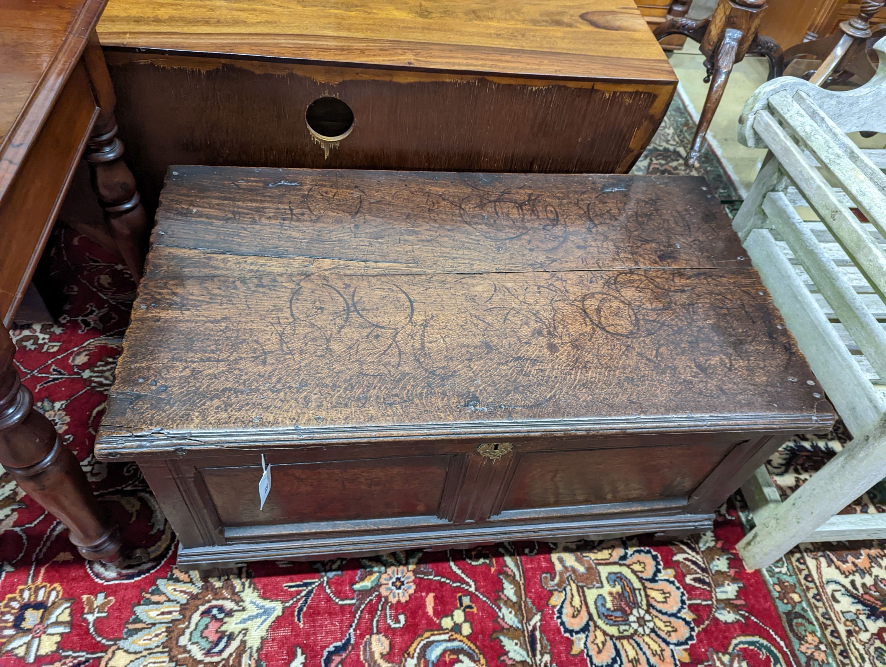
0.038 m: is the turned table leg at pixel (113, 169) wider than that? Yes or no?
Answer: yes
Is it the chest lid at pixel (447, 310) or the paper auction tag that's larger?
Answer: chest lid
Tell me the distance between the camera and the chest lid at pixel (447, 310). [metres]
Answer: 1.25
